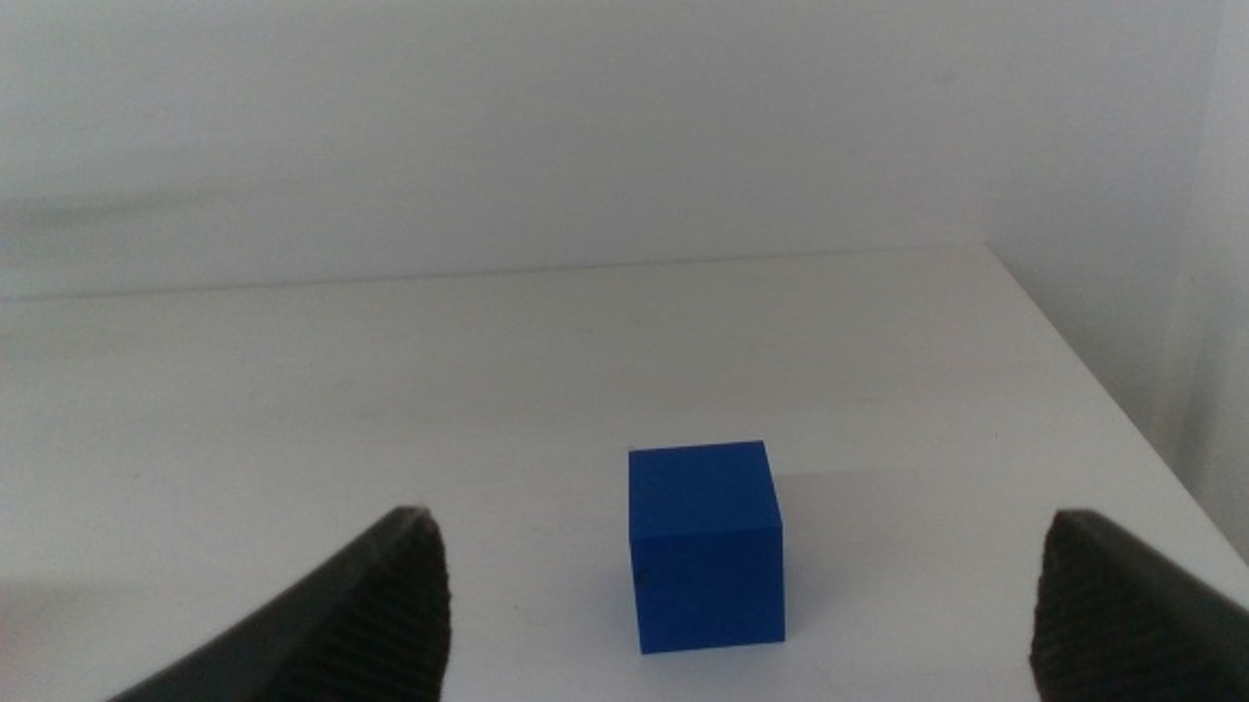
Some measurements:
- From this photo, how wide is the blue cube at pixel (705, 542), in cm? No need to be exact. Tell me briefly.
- The blue cube at pixel (705, 542) is roughly 5 centimetres across.
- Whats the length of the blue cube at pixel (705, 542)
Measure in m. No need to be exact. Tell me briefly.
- The object referred to as the blue cube at pixel (705, 542) is roughly 0.07 metres long.
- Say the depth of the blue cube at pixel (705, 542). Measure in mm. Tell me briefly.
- The estimated depth of the blue cube at pixel (705, 542) from the camera is 313 millimetres.
